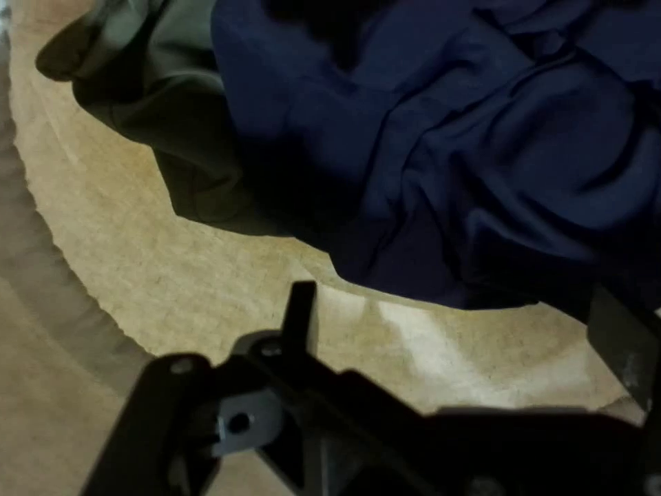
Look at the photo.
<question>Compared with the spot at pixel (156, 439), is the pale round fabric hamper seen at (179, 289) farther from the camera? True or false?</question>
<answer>true</answer>
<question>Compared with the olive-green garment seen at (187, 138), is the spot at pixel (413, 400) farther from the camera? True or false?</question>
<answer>true</answer>
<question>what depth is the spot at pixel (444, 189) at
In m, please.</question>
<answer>Maybe 0.269 meters.</answer>
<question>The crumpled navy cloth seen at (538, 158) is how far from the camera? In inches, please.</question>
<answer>The crumpled navy cloth seen at (538, 158) sits about 9.7 inches away.</answer>
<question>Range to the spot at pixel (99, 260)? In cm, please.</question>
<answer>Maybe 28.1 centimeters.</answer>
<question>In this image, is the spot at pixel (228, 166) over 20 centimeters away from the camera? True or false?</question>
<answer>true</answer>
